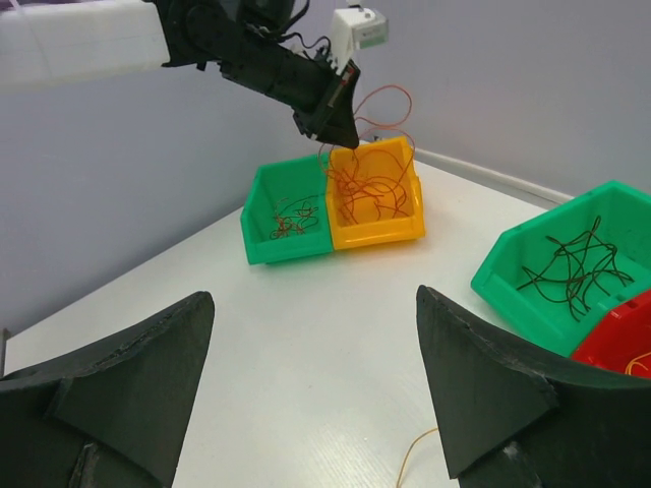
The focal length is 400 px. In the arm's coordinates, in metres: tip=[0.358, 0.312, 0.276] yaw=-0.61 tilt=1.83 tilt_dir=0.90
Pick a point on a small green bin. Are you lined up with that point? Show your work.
Small green bin: pixel (545, 322)
Where the gripper would land, going straight down: below the picture
Error right in the picture ≈ 0.155 m
Error up in the picture ≈ 0.139 m
Picture right, in the arm's axes = (cos(yaw), sin(yaw)) = (cos(-0.61), sin(-0.61)) = (0.820, -0.573)
Picture up, in the arm's axes = (-sin(yaw), cos(yaw)) = (0.573, 0.820)
Move = error right × picture right + error up × picture up = 0.155 × (0.820, -0.573) + 0.139 × (0.573, 0.820) = (0.207, 0.025) m
New position = tip + move = (0.358, 0.312) + (0.207, 0.025) = (0.565, 0.337) m
Length of the move = √(0.207² + 0.025²) = 0.209 m
Lined up (within 0.02 m)? 0.209 ≥ 0.02, so no
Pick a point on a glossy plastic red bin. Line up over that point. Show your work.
Glossy plastic red bin: pixel (620, 338)
Where the gripper would land, going straight down: below the picture
Error right in the picture ≈ 0.197 m
Error up in the picture ≈ 0.104 m
Picture right, in the arm's axes = (cos(yaw), sin(yaw)) = (cos(-0.61), sin(-0.61)) = (0.820, -0.573)
Picture up, in the arm's axes = (-sin(yaw), cos(yaw)) = (0.573, 0.820)
Move = error right × picture right + error up × picture up = 0.197 × (0.820, -0.573) + 0.104 × (0.573, 0.820) = (0.221, -0.028) m
New position = tip + move = (0.358, 0.312) + (0.221, -0.028) = (0.579, 0.284) m
Length of the move = √(0.221² + (-0.028)²) = 0.223 m
Lined up already (within 0.02 m)? 0.223 ≥ 0.02, so no
